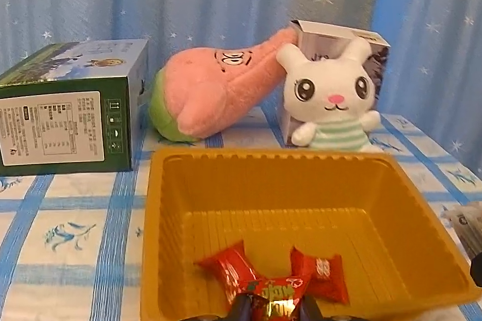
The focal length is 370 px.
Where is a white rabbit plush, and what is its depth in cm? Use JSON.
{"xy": [328, 94], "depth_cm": 44.3}
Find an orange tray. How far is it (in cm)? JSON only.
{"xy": [353, 205], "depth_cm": 43.3}
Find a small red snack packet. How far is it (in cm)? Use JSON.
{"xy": [325, 271], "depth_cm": 31.5}
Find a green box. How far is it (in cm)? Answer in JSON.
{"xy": [69, 110], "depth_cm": 37.9}
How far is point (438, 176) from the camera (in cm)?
55.7
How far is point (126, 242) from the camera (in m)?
0.349
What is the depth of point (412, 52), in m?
0.710
